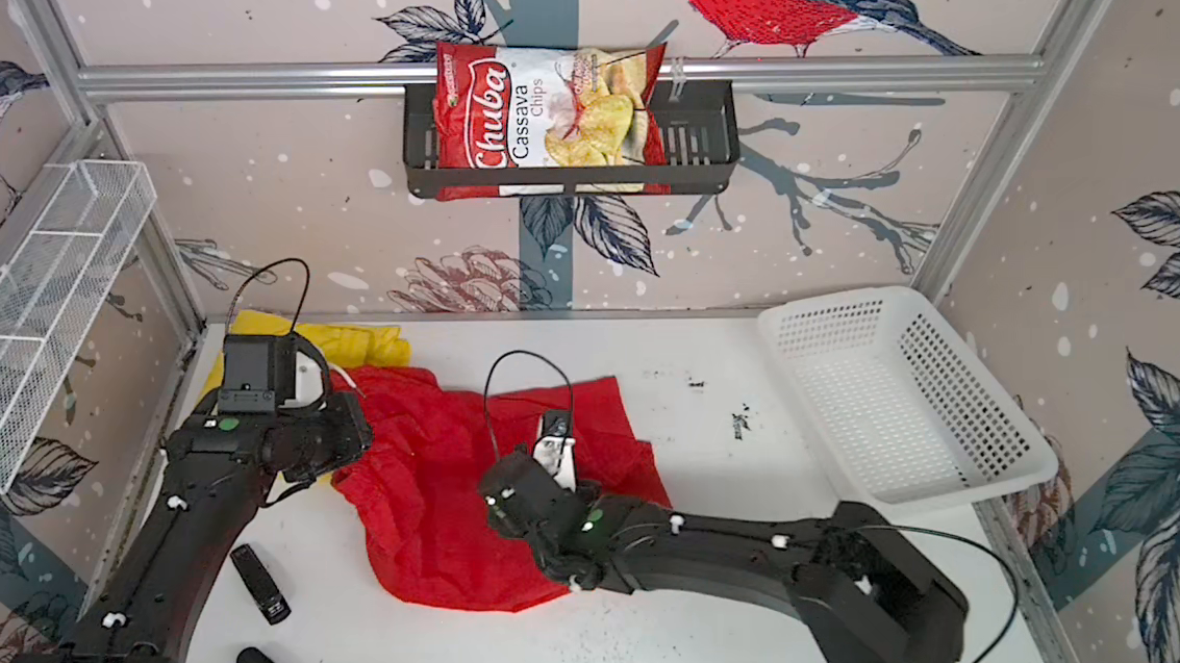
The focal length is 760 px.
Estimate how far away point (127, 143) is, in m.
1.047
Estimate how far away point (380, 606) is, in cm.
90.5
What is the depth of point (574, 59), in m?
0.884
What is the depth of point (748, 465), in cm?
110.0
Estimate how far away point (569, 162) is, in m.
0.910
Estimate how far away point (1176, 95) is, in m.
0.774
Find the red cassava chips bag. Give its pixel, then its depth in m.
(497, 105), 0.908 m
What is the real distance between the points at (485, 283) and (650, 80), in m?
0.459
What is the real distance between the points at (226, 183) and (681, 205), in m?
0.681
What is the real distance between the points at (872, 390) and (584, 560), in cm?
69.7
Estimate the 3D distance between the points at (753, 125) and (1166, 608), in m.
0.739
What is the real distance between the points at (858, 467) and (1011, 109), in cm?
51.6
